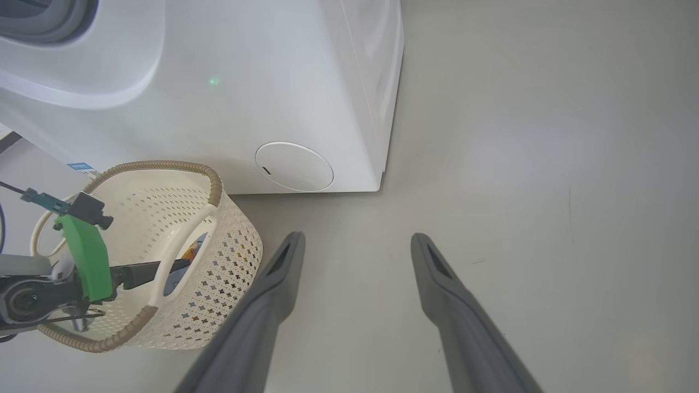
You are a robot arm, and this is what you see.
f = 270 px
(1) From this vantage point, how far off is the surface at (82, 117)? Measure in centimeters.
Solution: It's roughly 35.6 centimetres from the lens.
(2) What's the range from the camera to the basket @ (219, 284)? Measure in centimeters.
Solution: Close to 31.4 centimetres.
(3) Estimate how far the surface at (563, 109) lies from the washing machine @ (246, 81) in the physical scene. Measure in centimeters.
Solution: It's about 44.5 centimetres.
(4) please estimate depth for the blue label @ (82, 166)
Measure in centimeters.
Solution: It's roughly 48.4 centimetres from the lens.
